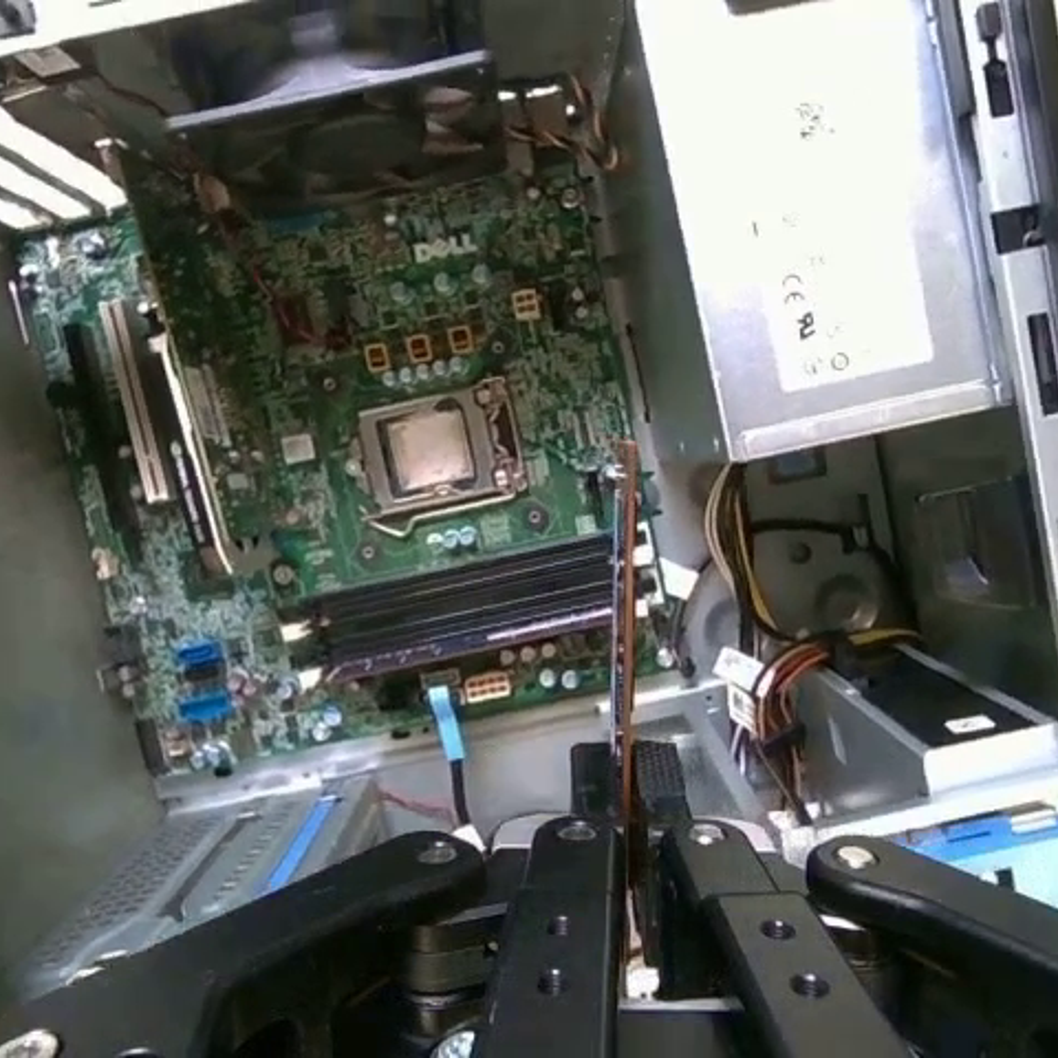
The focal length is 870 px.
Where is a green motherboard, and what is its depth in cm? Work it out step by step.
Position in the image: (393, 380)
Endpoints: (75, 483), (622, 366)
Span in the image = sqrt((622 - 75)**2 + (483 - 366)**2) = 559 px
Physical span ~ 24.6 cm
Depth = focal length * physical span / span in the image = 870 * 24.6 / 559 = 38.3 cm
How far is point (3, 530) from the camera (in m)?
0.33
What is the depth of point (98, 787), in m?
0.35
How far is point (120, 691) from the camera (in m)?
0.38
